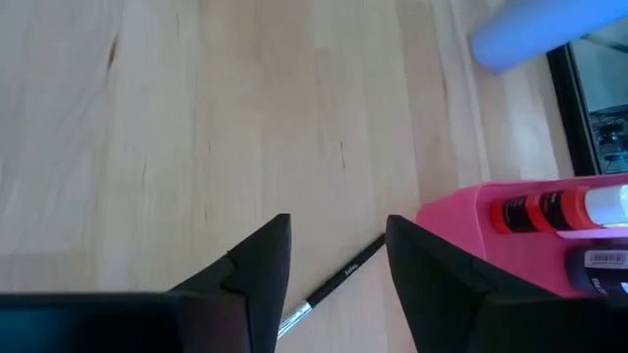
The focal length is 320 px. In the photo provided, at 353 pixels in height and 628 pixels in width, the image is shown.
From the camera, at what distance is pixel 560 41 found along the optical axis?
295 millimetres

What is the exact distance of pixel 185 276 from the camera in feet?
0.629

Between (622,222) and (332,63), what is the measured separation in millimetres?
244

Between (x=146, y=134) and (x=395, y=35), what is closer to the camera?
(x=146, y=134)

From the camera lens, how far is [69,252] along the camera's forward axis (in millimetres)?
172

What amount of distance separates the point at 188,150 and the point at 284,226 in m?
0.140

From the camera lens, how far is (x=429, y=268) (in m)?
0.075

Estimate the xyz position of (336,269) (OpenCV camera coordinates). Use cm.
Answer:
(1.7, 6.9, 23.1)

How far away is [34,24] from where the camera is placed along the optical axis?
190mm

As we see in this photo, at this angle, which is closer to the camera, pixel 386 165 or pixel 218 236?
pixel 218 236

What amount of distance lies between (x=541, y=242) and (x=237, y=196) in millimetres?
312

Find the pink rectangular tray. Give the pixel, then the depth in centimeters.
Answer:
[471,230], 20.9 centimeters

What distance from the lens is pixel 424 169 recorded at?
286mm

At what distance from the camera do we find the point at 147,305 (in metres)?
0.035

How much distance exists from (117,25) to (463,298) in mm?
249

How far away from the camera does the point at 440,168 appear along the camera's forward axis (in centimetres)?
29.4

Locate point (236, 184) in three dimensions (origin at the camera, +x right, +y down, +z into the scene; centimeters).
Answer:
(-5.1, 0.7, 21.6)

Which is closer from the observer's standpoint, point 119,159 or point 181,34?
point 119,159
